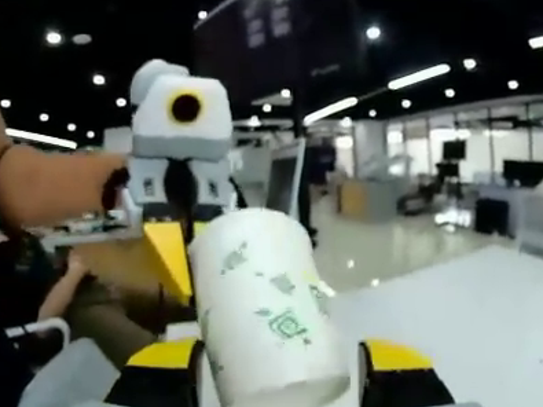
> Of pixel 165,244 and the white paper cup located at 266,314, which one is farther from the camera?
It would be pixel 165,244.
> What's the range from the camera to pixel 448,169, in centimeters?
Its depth is about 433.4 cm.
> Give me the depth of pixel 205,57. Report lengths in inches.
34.1 in from the camera.
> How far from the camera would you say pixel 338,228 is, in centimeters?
It's 501.3 cm away.
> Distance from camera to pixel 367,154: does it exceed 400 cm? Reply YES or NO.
YES
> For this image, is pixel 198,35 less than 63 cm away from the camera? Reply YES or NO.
NO
